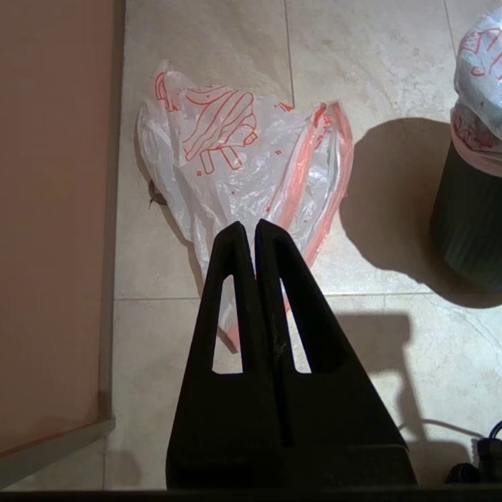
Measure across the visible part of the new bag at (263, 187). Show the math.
Real size ≈ 31.8 cm
Opposite edges: (142, 158), (338, 206)
Size in pixels = sqrt((338 - 142)^2 + (206 - 158)^2) = 202 px
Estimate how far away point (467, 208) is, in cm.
56.4
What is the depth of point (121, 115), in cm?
81.4
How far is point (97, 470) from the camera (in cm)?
62.9
